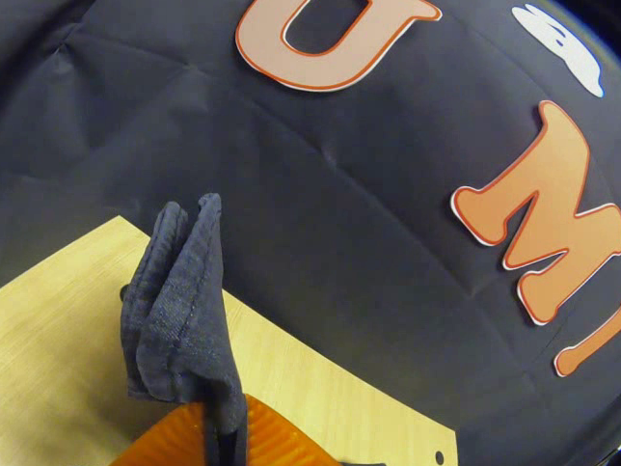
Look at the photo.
Q: Quick check: how far is point x=397, y=118 from the table at pixel x=16, y=397? Roughly is fine.
A: 62cm
Q: Would you say the table at pixel x=16, y=397 sits under 10cm away from the camera?
A: no
Q: What's the range from the camera to point x=335, y=414? Roughly is fine.
A: 46cm
